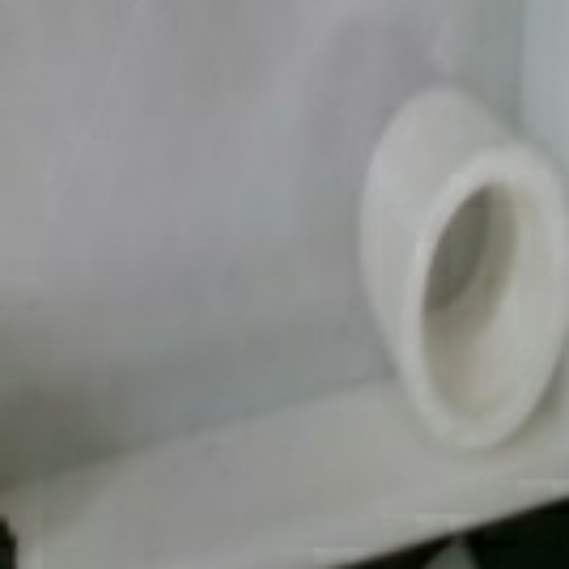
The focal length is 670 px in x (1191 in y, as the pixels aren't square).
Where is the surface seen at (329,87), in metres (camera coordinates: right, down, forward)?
(0.009, -0.023, 0.137)

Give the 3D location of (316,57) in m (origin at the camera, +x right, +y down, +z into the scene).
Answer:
(0.006, -0.026, 0.135)

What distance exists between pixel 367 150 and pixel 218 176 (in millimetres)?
32

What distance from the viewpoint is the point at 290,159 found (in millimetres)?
139

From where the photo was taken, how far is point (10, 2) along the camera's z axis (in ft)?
0.396

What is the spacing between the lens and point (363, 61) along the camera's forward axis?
0.452 feet

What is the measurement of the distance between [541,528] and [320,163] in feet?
0.266

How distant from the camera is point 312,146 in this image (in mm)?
139

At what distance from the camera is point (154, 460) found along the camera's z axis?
145mm

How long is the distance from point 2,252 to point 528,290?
0.333ft

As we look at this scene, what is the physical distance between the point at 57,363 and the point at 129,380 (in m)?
0.015

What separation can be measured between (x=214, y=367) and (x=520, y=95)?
7.3 centimetres

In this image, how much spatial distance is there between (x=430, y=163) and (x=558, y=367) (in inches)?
1.34

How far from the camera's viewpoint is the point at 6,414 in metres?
0.136

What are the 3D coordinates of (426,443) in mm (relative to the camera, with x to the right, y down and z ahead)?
(29, 18, 138)

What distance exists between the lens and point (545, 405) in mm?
136

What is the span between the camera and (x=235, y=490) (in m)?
0.139

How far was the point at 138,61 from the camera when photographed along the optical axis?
0.128 meters

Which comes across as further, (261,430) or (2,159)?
(261,430)

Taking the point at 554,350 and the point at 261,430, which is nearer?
the point at 554,350
